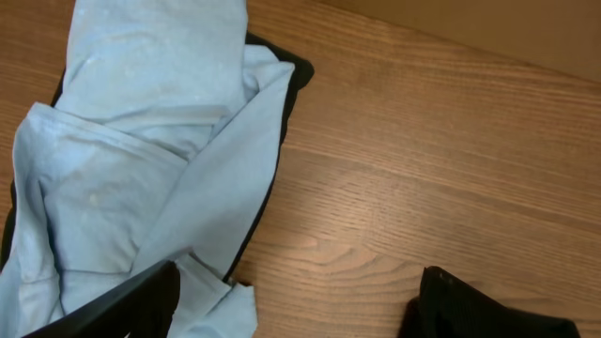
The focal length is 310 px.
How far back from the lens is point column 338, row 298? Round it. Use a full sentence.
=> Relative to the camera, point column 338, row 298 sits at a depth of 32 cm.
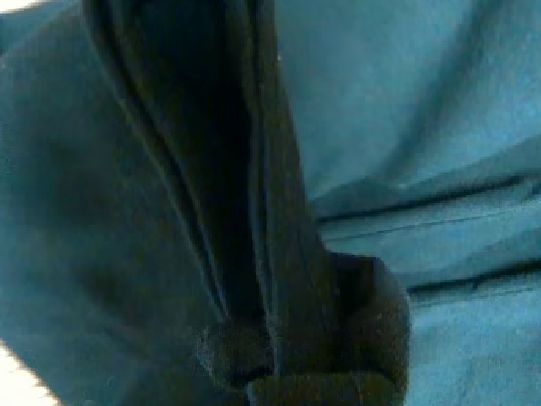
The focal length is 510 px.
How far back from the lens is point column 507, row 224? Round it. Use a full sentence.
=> Relative to the camera, point column 507, row 224 sits at a depth of 18 cm.
